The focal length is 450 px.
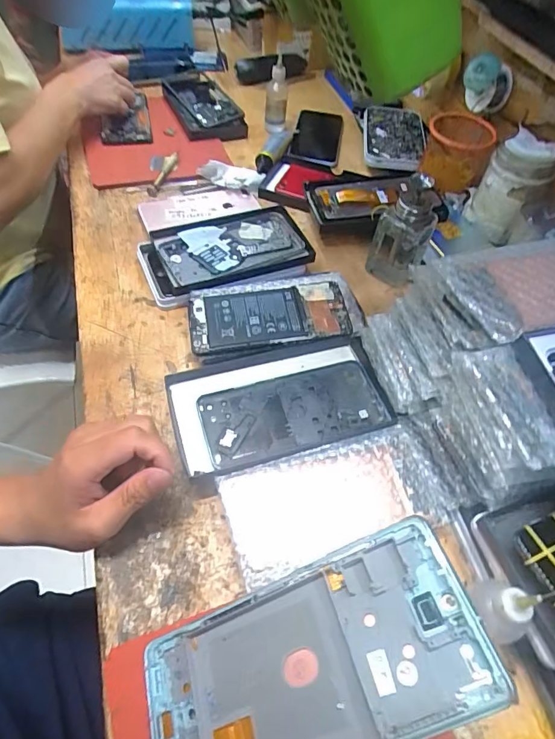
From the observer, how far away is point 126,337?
18.24 inches

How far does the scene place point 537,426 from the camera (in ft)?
0.91

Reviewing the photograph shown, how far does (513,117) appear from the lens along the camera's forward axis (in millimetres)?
557

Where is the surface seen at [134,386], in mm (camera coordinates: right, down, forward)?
(-138, 16, 433)

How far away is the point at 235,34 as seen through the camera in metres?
0.85

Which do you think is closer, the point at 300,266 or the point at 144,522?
the point at 144,522

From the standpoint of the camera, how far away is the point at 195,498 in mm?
375

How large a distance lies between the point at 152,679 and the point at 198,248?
41.6 centimetres

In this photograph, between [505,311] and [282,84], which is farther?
[282,84]

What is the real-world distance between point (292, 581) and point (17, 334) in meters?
0.65

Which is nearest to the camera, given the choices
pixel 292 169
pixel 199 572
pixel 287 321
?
pixel 199 572

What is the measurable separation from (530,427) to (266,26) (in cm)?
78.0

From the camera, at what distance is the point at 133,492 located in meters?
0.32

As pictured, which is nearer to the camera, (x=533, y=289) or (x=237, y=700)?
(x=237, y=700)

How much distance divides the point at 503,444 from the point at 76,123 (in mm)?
702

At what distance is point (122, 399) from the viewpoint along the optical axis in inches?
16.64

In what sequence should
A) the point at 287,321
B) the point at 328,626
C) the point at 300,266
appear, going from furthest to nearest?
the point at 300,266 → the point at 287,321 → the point at 328,626

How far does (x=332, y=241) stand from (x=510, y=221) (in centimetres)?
21.5

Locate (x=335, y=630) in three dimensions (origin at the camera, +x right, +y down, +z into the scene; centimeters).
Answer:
(2.6, 11.7, 20.1)

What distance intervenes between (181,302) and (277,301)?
107 millimetres

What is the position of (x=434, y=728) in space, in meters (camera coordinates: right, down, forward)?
(0.058, 0.134, 0.167)

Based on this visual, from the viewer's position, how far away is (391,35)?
0.25 m

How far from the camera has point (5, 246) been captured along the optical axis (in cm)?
64.1
